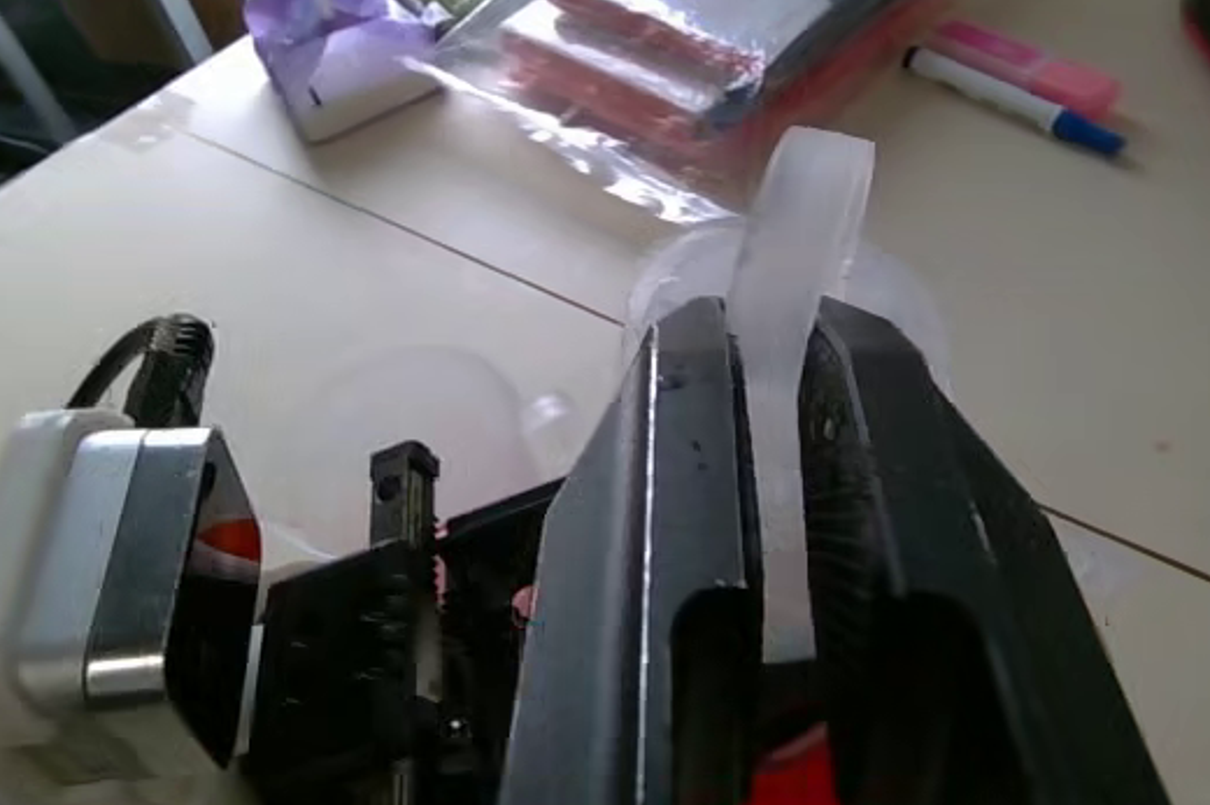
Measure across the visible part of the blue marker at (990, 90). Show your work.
Actual span ≈ 11.7 cm
Opposite edges: (911, 54), (1118, 150)
Span in pixels = √((1118 - 911)² + (150 - 54)²) = 228 px
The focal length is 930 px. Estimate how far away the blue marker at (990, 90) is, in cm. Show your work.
Distance from the camera = focal length × actual span / span in pixels = 930 × 11.7 / 228 = 47.7 cm
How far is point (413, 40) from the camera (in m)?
0.546
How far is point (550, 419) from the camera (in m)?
0.367
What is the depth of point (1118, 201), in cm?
39.9
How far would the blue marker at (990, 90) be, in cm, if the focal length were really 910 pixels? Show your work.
Distance from the camera = focal length × actual span / span in pixels = 910 × 11.7 / 228 = 46.7 cm
